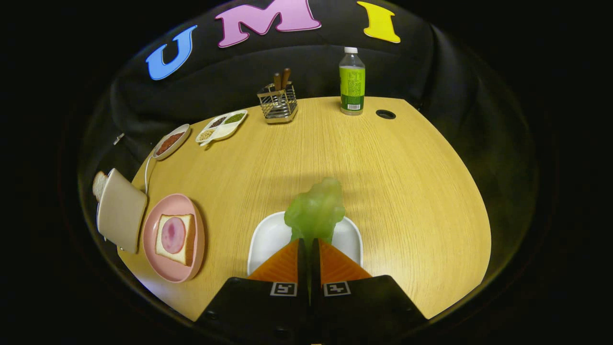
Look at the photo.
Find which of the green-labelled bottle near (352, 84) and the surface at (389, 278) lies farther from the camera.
The green-labelled bottle near (352, 84) sits farther back.
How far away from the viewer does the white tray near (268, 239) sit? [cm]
Its depth is about 18.0 cm.
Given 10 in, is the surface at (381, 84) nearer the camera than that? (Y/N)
N.
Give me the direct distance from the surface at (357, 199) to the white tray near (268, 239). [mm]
132 mm
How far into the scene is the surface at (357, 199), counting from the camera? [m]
0.207 m.
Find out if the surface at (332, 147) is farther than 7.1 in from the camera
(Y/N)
Y.
